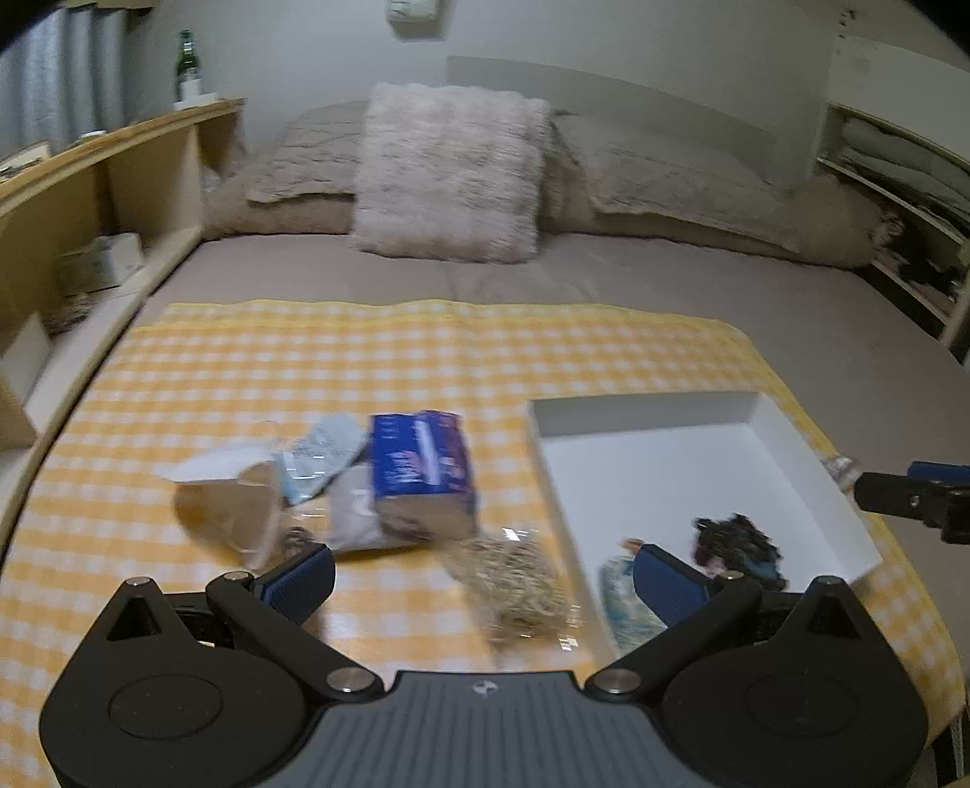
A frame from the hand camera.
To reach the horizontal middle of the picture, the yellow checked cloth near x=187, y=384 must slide right.
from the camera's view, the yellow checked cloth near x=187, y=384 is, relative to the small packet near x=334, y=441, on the left.
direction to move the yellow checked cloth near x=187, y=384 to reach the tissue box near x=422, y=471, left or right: right
